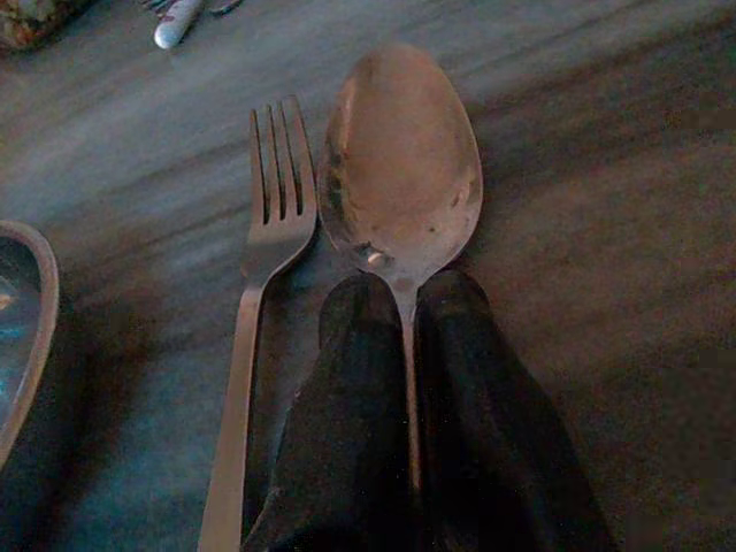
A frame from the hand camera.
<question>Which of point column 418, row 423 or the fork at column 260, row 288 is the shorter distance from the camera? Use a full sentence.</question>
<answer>Of the fork at column 260, row 288 and point column 418, row 423, the one nearer the lens is point column 418, row 423.</answer>
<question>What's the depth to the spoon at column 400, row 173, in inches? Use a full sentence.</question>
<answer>Looking through the camera, the spoon at column 400, row 173 is about 5.0 in away.</answer>
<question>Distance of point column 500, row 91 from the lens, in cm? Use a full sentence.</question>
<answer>Along the camera's viewing axis, point column 500, row 91 is 13.5 cm out.</answer>
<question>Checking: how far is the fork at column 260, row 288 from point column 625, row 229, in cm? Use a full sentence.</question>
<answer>The fork at column 260, row 288 and point column 625, row 229 sit about 8.7 cm from each other.</answer>
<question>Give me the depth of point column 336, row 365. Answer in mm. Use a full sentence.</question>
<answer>In this image, the depth of point column 336, row 365 is roughly 68 mm.</answer>
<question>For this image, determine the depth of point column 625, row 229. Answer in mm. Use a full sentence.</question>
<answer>In this image, the depth of point column 625, row 229 is roughly 102 mm.</answer>
